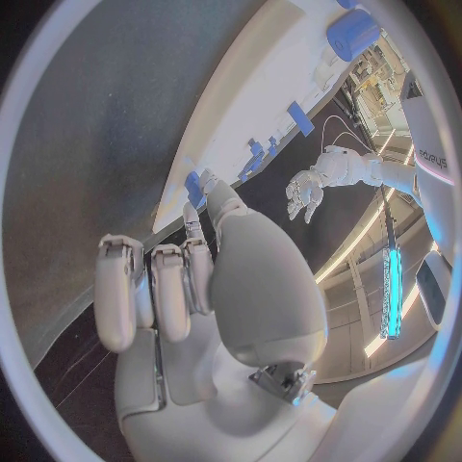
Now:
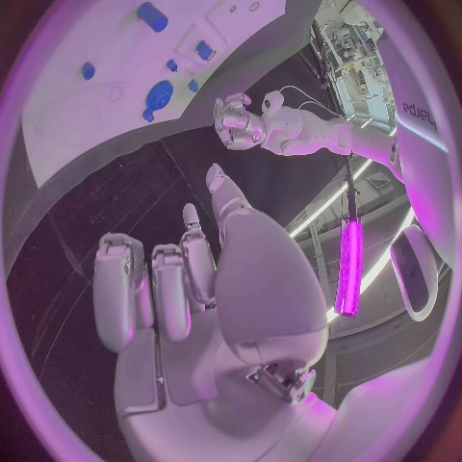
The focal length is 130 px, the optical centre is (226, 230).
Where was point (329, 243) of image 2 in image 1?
[368, 273]
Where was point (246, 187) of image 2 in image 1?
[290, 227]
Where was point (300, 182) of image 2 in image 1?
[339, 216]
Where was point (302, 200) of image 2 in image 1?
[342, 234]
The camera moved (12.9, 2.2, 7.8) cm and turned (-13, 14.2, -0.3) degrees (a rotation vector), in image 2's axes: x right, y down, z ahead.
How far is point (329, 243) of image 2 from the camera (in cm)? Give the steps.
In image 1: (368, 273)
Lens distortion: too large to triangulate
Depth by eye ≈ 247.1 cm
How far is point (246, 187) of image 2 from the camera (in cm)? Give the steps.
In image 1: (290, 227)
Lens distortion: too large to triangulate
Depth by eye ≈ 114.9 cm
